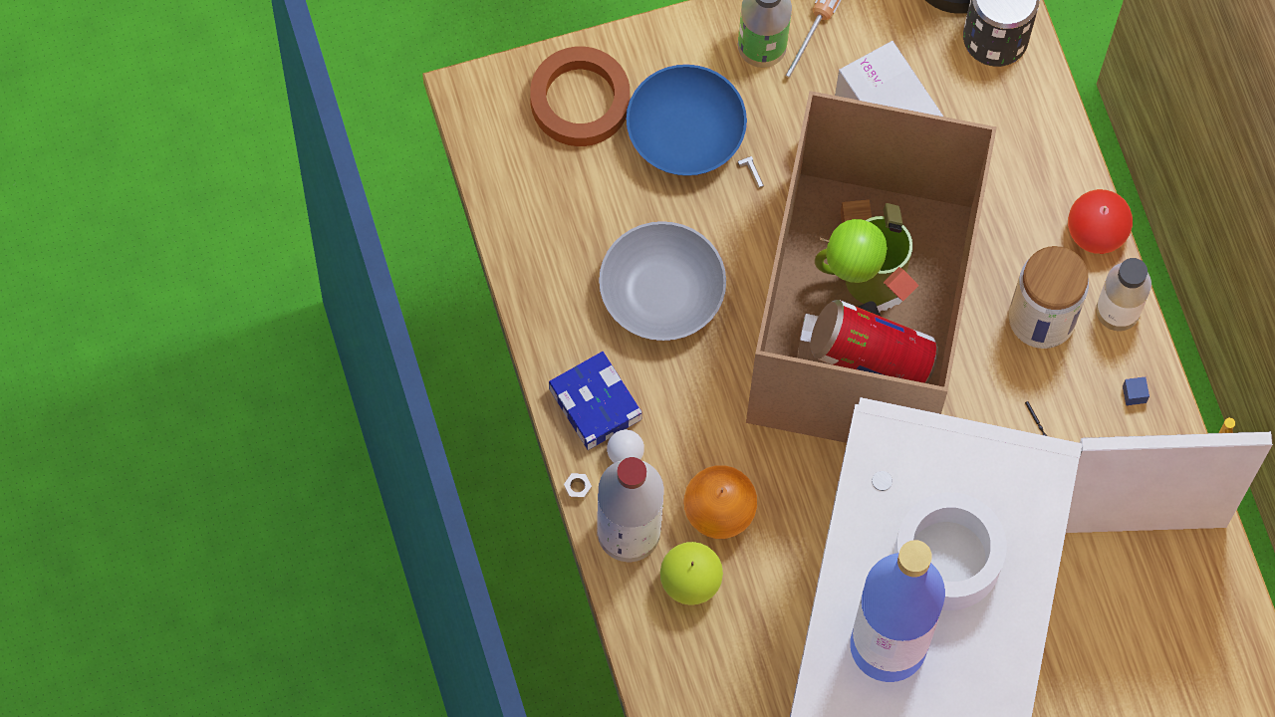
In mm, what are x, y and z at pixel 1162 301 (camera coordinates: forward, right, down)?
(4832, 668, -73)

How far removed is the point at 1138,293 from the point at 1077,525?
10.09 inches

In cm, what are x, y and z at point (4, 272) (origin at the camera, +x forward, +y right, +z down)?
(481.7, -80.2, -10.9)

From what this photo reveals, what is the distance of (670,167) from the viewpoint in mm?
4179

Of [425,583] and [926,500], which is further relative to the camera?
[425,583]

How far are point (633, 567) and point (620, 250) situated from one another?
353 mm

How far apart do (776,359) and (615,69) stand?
0.480 metres

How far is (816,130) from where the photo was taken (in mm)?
4075

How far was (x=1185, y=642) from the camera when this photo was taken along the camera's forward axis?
402.3 cm

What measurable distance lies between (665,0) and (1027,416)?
107.7 cm

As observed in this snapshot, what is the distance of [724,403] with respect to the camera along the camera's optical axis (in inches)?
161.60

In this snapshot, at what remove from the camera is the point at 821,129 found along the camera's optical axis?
4.070m

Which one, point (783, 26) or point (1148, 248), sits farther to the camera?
point (1148, 248)

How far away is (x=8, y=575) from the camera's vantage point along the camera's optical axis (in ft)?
15.362

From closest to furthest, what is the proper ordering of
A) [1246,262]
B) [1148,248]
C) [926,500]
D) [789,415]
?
[926,500] < [789,415] < [1246,262] < [1148,248]

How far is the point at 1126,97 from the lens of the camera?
480.6cm

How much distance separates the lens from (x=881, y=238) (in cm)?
400.4
